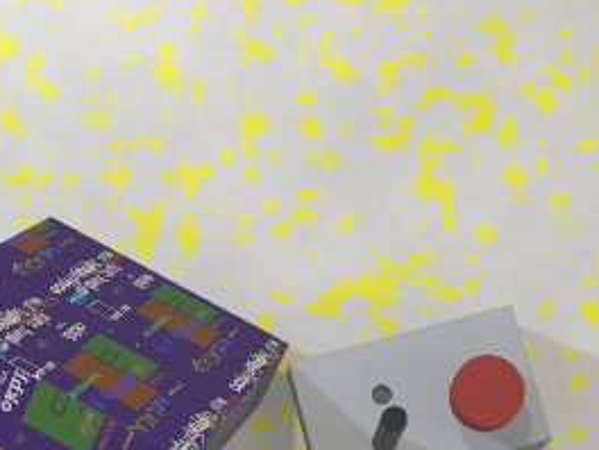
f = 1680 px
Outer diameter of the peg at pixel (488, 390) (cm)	2.8
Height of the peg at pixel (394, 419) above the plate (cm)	5.5
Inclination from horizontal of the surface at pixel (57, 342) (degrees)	58
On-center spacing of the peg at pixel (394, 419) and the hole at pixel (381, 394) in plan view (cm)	1.9
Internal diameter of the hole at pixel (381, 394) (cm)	0.8
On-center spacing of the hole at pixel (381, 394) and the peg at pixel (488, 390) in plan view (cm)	4.1
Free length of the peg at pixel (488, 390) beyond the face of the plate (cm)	1.4
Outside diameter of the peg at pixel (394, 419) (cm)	1.0
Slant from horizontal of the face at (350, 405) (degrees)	0
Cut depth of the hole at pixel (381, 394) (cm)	1.1
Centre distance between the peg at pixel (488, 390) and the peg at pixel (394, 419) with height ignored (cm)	4.4
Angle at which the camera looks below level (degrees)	74
